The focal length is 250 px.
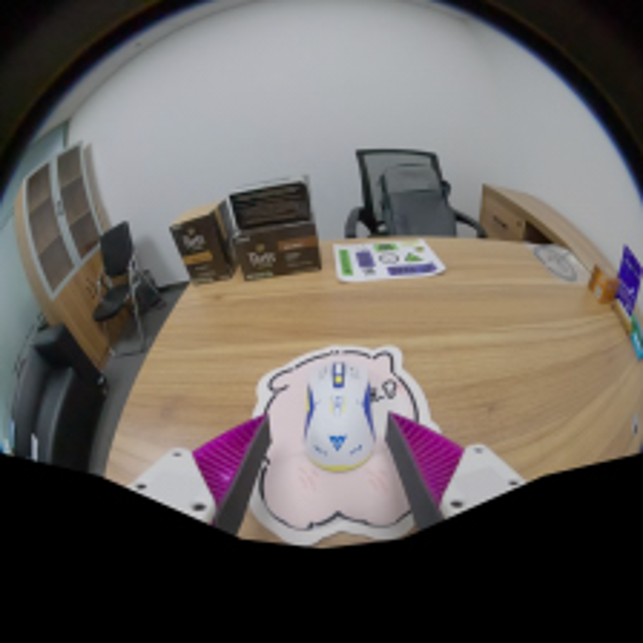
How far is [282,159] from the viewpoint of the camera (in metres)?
1.32

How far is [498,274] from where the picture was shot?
1.348 ft

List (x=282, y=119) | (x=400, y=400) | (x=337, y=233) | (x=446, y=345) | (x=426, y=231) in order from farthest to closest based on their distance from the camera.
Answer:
(x=337, y=233) > (x=282, y=119) > (x=426, y=231) > (x=446, y=345) > (x=400, y=400)

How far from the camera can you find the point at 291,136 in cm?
121.9

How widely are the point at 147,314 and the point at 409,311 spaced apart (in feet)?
7.20

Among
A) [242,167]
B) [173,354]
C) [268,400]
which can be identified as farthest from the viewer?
[242,167]

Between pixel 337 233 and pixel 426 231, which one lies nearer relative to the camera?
pixel 426 231

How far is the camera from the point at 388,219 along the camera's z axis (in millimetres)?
1018

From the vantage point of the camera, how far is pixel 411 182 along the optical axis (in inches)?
38.40

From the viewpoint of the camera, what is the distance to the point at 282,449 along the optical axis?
22.9 centimetres

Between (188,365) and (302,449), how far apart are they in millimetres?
215

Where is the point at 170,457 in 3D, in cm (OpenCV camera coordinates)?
(-6.8, 6.2, 8.4)

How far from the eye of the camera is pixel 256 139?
1.22 metres

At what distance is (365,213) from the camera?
3.746 feet

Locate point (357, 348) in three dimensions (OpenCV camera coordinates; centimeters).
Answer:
(4.5, 3.6, 31.8)

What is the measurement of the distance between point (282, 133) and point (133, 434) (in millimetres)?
1623

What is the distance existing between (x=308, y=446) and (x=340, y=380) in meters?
0.07

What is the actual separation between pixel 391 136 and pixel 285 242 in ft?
4.39

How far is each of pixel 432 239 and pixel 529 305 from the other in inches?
11.14

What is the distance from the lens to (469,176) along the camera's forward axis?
126.4cm

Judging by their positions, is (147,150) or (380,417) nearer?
(380,417)

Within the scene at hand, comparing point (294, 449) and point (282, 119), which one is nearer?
point (294, 449)

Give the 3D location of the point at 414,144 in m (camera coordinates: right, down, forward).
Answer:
(0.580, -1.098, 1.197)
